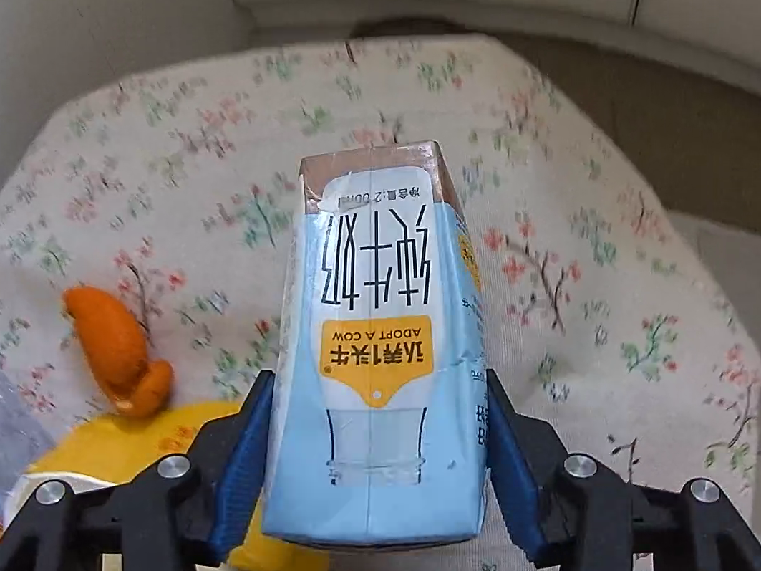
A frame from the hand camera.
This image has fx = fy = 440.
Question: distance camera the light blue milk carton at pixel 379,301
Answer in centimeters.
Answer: 11.2 cm.

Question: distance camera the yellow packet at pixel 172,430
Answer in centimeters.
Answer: 17.1 cm.

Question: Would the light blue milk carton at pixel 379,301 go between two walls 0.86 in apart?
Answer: Nope.

